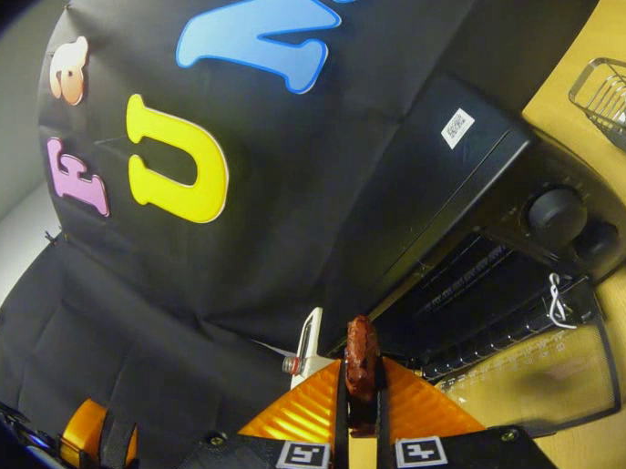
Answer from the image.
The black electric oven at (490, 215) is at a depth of 15.1 cm.
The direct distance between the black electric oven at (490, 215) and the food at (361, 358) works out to 12.0 cm.
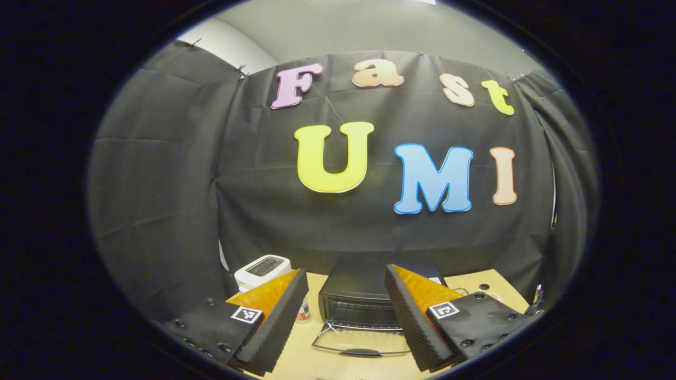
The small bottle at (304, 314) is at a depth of 37.6 cm.
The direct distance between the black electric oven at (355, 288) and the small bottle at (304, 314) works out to 19.3 cm.
